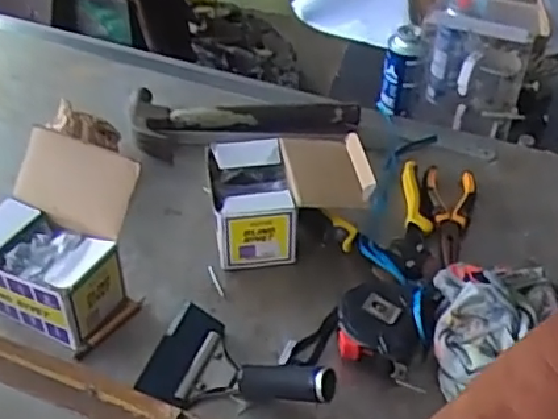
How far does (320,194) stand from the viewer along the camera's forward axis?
2.416ft

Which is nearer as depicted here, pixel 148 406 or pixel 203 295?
pixel 148 406

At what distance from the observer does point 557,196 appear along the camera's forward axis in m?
0.87

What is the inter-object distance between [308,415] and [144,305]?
0.20m

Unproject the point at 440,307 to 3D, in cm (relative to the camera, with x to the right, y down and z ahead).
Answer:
(15.4, 9.4, 70.1)

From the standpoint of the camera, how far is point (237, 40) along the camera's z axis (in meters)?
2.24

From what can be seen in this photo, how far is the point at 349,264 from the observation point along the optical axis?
0.79m

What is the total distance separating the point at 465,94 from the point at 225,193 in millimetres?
524

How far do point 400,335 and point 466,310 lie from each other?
70 millimetres

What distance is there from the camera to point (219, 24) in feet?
7.40

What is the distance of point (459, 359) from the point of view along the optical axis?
0.66 meters

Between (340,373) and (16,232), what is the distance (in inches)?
13.04

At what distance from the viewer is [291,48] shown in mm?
2287

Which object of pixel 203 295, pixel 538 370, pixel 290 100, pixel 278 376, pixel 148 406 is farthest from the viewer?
pixel 290 100

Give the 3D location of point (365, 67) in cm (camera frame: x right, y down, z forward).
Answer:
(16.1, -26.3, 136.6)

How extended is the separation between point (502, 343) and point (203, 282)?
0.30 meters

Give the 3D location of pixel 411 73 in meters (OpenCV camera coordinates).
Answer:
(0.207, -0.213, 1.146)

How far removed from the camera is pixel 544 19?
1384mm

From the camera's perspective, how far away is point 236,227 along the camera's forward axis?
2.384ft

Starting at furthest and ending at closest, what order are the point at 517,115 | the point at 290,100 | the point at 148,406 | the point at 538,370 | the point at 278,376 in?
1. the point at 517,115
2. the point at 290,100
3. the point at 278,376
4. the point at 148,406
5. the point at 538,370

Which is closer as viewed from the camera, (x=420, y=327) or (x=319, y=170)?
(x=420, y=327)

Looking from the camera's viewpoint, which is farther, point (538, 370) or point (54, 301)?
point (54, 301)

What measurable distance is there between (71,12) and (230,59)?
55.0 cm
